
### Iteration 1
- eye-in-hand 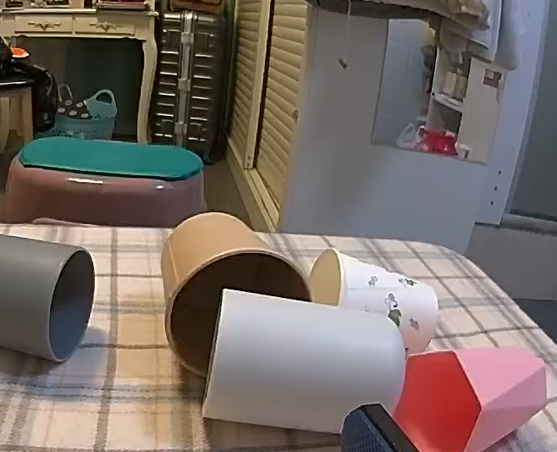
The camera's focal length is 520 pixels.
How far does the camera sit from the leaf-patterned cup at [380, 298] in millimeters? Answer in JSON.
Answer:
{"answer_mm": 334}
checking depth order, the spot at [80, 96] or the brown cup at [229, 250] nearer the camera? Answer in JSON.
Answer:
{"answer": "brown cup at [229, 250]"}

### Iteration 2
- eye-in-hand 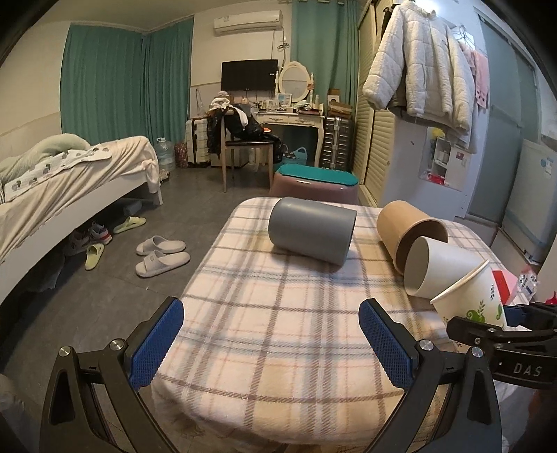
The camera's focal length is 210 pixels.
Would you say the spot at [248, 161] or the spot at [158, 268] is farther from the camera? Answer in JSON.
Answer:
{"answer": "spot at [248, 161]"}
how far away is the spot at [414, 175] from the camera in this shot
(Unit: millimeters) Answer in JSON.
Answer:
{"answer_mm": 1029}

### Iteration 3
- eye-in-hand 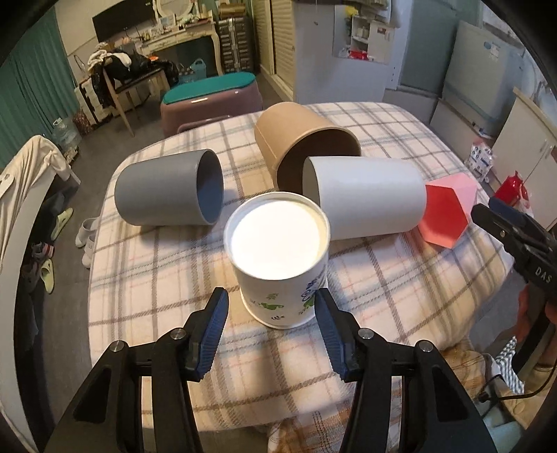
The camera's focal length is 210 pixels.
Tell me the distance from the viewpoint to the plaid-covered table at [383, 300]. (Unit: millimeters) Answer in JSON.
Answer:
{"answer_mm": 162}
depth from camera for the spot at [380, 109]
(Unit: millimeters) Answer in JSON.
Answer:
{"answer_mm": 329}
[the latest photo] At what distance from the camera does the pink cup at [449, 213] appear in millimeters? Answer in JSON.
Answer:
{"answer_mm": 147}
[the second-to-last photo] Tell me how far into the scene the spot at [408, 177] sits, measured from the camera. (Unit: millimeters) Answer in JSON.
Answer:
{"answer_mm": 1049}
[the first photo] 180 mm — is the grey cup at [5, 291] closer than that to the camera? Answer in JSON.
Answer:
{"answer": false}
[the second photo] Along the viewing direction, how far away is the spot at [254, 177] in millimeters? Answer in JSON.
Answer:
{"answer_mm": 2240}
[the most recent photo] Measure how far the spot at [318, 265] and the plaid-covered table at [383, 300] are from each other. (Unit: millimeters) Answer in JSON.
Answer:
{"answer_mm": 104}
